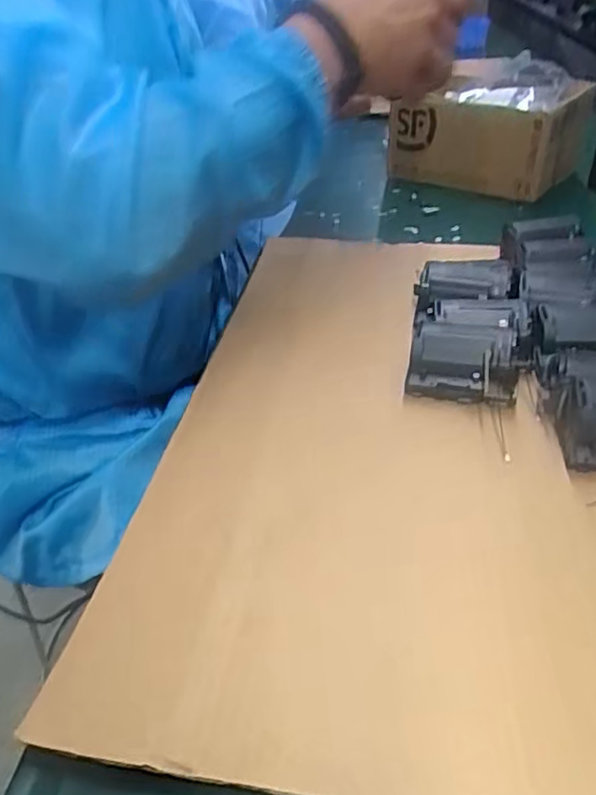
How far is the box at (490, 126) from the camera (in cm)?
79.3
